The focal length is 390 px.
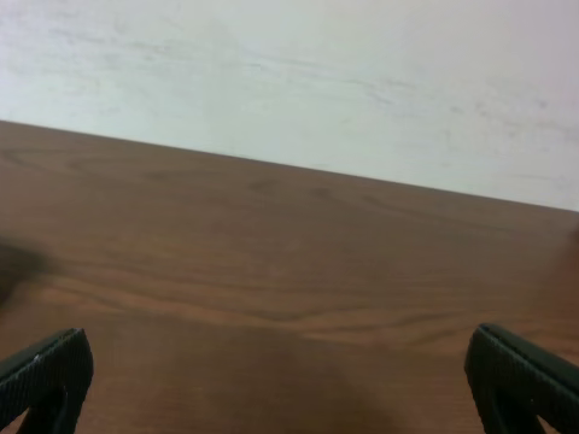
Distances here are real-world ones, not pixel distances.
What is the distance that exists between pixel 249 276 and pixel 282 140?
283 millimetres

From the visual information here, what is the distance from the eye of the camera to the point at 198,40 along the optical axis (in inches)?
20.61

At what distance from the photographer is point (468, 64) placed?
54.5cm

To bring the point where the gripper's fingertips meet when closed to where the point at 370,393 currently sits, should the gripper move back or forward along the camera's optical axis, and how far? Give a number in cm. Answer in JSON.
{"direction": "forward", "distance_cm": 19.6}

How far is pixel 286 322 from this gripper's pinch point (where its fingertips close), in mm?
247

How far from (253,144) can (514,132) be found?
39.3 cm

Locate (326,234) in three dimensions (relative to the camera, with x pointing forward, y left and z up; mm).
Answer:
(469, -43, -21)

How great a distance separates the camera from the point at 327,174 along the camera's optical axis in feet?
2.04

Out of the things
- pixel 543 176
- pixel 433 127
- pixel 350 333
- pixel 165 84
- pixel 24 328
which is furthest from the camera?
pixel 543 176

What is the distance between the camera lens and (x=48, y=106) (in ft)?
1.85

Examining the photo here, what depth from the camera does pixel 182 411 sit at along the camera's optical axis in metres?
0.25

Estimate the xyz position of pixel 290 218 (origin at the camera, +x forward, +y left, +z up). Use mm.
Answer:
(483, 0, -2)

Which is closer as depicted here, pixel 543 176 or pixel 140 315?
pixel 140 315

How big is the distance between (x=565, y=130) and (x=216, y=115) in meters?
0.52

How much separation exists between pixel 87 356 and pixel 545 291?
1.629 feet

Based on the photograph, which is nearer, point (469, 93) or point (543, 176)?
point (469, 93)

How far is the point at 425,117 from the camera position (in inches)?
22.93

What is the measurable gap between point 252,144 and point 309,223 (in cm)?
18.7

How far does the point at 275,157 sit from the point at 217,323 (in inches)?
13.63

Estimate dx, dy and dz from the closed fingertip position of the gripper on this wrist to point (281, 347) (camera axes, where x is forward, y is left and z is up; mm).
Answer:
(216, 3, -70)

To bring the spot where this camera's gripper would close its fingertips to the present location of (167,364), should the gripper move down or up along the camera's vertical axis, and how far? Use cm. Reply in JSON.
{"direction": "down", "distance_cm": 7.2}

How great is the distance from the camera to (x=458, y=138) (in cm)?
59.9

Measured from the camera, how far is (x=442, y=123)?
0.59 m

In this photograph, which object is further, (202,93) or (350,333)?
(202,93)

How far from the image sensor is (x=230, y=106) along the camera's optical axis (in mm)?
571

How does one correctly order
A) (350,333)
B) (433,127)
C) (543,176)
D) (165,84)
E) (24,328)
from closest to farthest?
(24,328), (350,333), (165,84), (433,127), (543,176)

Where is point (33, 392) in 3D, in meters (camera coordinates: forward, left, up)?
(0.073, 0.049, -0.034)
